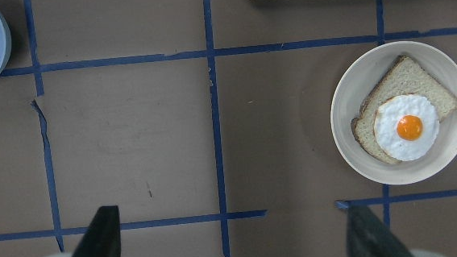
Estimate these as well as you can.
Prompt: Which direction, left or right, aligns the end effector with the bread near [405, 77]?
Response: right

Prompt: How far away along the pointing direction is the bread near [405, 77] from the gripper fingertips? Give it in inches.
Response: 13.9

